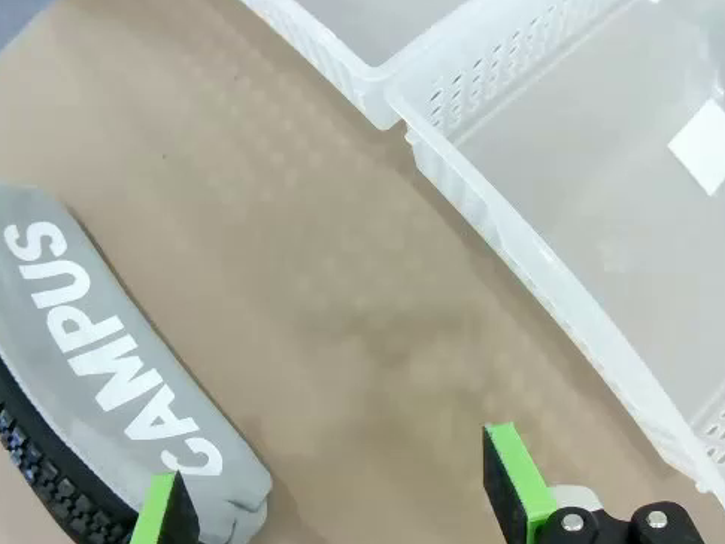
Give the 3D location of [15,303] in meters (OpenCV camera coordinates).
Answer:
(-0.140, 0.011, 0.188)

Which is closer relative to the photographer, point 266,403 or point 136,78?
point 266,403

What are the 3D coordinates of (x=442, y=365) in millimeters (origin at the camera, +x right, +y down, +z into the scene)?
(36, 42, 240)

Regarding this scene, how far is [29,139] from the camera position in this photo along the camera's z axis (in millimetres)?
276

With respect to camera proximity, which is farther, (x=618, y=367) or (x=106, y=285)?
(x=106, y=285)

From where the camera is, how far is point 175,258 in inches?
10.08

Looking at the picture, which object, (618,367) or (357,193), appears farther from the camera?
(357,193)

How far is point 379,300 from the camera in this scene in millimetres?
246

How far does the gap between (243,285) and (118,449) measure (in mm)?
103

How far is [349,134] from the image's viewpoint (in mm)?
261

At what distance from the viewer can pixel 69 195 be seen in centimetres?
26.7

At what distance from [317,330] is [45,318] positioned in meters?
0.122

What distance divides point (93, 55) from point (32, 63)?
0.164 ft

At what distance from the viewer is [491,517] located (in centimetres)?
22.6

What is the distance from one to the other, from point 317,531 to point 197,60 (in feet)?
0.827

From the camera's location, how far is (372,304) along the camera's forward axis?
0.808 feet

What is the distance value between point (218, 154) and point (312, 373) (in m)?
0.119

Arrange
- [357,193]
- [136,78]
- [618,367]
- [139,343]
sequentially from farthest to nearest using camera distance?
1. [136,78]
2. [357,193]
3. [139,343]
4. [618,367]

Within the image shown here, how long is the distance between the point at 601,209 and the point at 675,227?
4.2 centimetres

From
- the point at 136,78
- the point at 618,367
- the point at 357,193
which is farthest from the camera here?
the point at 136,78

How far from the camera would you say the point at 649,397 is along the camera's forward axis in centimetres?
16.4

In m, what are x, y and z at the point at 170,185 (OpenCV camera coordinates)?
(-0.097, -0.045, 0.263)

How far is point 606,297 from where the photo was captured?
0.779ft
